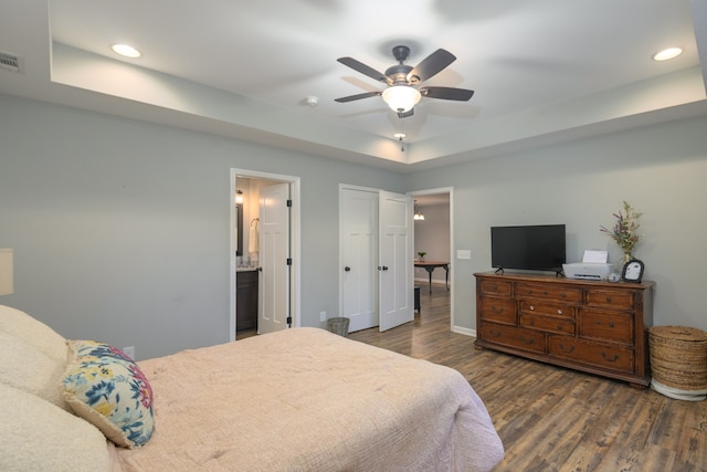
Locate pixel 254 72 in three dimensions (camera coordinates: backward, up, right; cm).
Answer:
(-285, 138, -83)

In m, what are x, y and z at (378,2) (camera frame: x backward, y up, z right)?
(-2.02, 1.40, 0.15)

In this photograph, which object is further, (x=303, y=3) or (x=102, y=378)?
(x=303, y=3)

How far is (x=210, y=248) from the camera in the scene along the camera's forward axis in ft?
11.7

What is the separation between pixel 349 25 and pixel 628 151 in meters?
3.19

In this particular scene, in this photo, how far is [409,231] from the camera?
550 centimetres

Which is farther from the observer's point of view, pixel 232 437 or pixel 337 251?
pixel 337 251

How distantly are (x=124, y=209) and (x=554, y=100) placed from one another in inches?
169

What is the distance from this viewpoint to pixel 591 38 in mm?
2359

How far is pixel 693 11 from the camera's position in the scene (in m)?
1.65

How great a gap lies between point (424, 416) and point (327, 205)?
334 centimetres

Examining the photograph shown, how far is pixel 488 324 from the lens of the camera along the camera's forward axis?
4066 millimetres

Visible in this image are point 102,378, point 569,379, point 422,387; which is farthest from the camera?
point 569,379

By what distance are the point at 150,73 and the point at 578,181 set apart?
443cm

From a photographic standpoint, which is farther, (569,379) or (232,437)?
(569,379)

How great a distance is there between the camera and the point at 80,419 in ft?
3.35

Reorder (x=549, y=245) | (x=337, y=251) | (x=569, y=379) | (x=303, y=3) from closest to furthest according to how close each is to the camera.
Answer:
1. (x=303, y=3)
2. (x=569, y=379)
3. (x=549, y=245)
4. (x=337, y=251)

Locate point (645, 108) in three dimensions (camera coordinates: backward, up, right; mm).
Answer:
(-2996, 1126, 2591)

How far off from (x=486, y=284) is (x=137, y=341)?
3.74 meters

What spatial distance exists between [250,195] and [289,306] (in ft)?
7.08

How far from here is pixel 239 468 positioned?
1044 mm

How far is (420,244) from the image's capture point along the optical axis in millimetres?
10578

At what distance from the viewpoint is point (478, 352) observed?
406 centimetres
